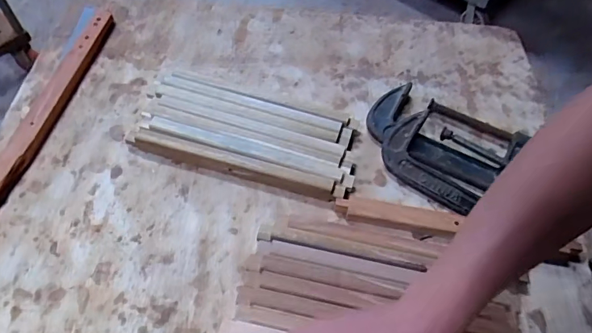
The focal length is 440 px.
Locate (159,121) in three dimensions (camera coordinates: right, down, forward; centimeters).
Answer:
(-19.4, -6.4, 63.2)

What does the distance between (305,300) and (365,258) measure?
0.290 ft

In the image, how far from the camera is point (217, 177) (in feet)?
2.02

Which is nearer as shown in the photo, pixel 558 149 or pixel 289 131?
pixel 558 149

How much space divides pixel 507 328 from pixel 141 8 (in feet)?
2.50

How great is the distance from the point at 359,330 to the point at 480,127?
0.43 m

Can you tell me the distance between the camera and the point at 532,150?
1.223 feet

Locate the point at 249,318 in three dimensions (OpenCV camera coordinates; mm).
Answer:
(-51, 167, 487)

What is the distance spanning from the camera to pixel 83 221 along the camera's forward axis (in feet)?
1.87

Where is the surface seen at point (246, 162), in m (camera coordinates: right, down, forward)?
(-0.067, -0.006, 0.602)

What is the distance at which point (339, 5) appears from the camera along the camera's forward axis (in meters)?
2.11

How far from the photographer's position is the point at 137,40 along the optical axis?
0.77 meters

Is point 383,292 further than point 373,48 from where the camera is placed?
No

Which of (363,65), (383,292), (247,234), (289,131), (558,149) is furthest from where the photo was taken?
(363,65)

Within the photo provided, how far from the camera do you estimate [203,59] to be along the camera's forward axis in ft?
2.47

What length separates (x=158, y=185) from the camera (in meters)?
0.60

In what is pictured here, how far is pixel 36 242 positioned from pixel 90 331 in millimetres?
140

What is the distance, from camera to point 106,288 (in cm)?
52.3

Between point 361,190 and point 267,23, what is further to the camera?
point 267,23

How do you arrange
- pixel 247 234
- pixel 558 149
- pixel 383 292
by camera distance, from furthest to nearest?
pixel 247 234
pixel 383 292
pixel 558 149

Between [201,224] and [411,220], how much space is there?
273 mm

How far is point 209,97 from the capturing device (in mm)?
665

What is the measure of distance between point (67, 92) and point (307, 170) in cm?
40.1
